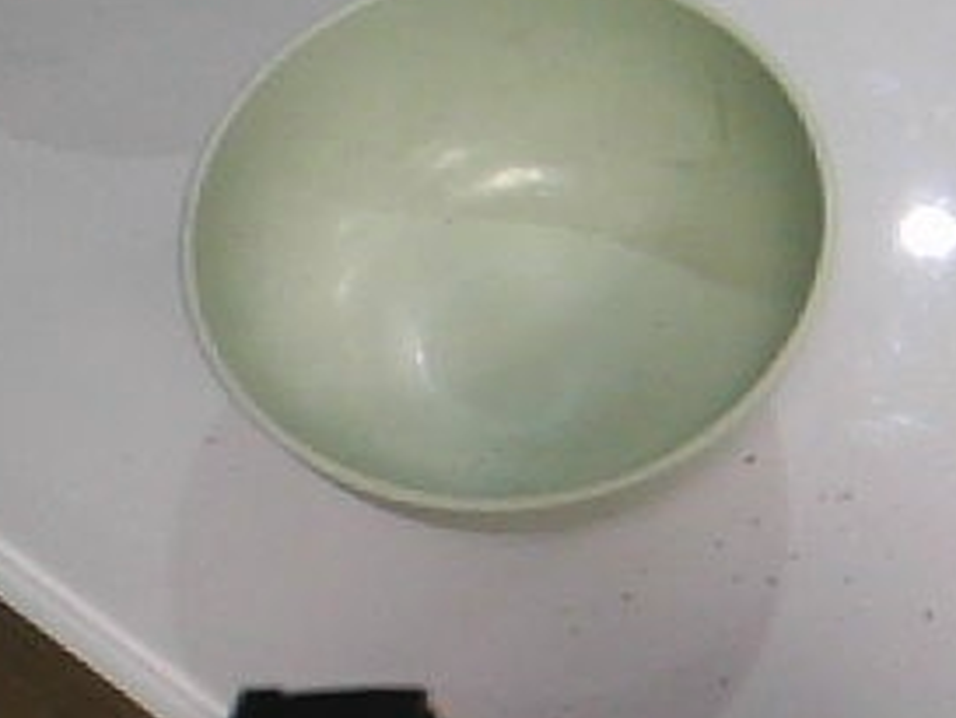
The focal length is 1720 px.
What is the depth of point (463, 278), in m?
0.393
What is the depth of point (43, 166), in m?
0.428
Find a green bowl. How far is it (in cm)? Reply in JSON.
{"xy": [509, 215], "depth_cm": 39.9}
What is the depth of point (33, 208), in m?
0.422
